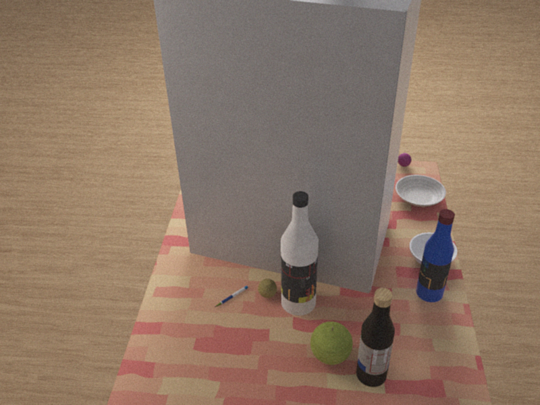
How far away from the viewer does the ball near column 267, row 288 sit? Use m.
Answer:
1.28 metres
Please estimate how far the ball near column 267, row 288 lies from pixel column 524, row 225. Use m.
Answer:
1.53 metres
Give the 3D distance separating the bottle near column 299, row 260 and pixel column 250, row 109. Use m.
Answer:
0.31 metres
Is pixel column 202, row 193 more in the foreground than pixel column 524, row 225? Return a boolean.
Answer:
true
Tell me the distance from the viewpoint to pixel column 504, row 395. Use m.
Answer:
1.79 metres
Please tell me the depth of the bottle near column 299, row 260 as seen from the camera. Use m.
Answer:
1.16 metres
